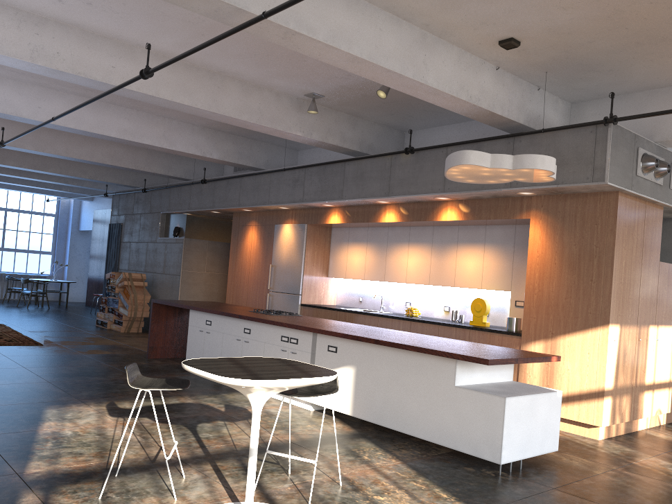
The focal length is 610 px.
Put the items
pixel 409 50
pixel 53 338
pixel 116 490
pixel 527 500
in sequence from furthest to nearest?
pixel 53 338
pixel 409 50
pixel 527 500
pixel 116 490

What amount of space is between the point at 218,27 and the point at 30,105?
4242 mm

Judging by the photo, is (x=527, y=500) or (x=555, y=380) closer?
(x=527, y=500)

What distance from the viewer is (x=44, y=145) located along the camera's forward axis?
39.2 feet

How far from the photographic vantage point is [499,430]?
4972mm

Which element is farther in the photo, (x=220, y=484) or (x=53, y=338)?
(x=53, y=338)

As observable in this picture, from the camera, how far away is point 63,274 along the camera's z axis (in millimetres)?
21953

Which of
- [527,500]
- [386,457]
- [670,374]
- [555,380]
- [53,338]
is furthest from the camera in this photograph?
[53,338]

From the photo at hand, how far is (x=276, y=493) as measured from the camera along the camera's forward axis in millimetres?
4246

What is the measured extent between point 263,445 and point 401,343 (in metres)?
1.56

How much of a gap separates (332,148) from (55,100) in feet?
13.6

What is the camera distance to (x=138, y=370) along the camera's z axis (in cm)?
438

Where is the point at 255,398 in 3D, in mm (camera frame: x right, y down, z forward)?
(-481, 880, 3694)

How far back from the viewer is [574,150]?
21.2 feet

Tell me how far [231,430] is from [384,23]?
159 inches

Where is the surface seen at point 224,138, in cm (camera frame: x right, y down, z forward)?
(-198, -202, 1111)

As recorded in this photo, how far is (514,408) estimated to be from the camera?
5037 mm

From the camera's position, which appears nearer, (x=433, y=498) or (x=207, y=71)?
(x=433, y=498)

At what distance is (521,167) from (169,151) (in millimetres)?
6933

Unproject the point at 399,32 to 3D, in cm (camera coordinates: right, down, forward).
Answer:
(58, -203, 570)

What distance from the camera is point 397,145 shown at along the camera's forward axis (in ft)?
32.2

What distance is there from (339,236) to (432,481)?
6.58 metres

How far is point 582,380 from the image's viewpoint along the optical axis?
6.63 meters
